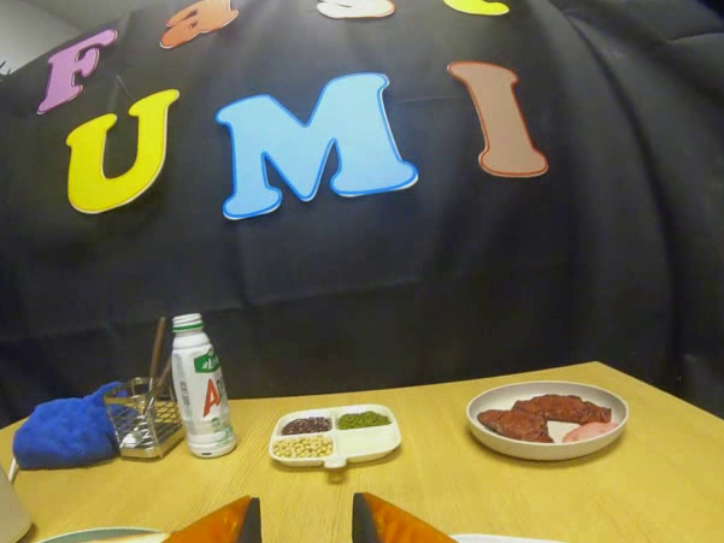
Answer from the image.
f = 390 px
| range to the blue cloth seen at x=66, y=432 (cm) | 38 |
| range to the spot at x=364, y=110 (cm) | 68 |
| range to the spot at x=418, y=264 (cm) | 67 |
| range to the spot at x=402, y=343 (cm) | 67 |
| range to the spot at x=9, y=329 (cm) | 69 |
